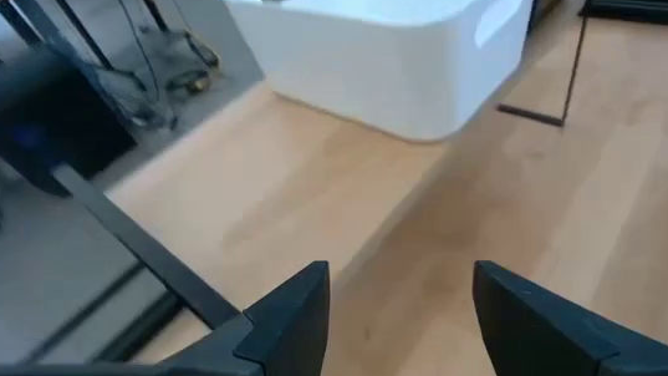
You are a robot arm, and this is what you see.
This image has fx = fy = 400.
Prompt: What's the along-axis gap between the gripper tips and the white basket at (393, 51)? Reply in plain English.
Response: Depth-wise, along the approach, the white basket lies in front of the fingers by 146 millimetres.

Prompt: If I want the jaws centered on the white basket vertically in the wrist view, how far up or down do I go? Reply in plain English.
Response: The end-effector-frame vertical offset from the gripper line to the white basket comes out to 61 millimetres up.

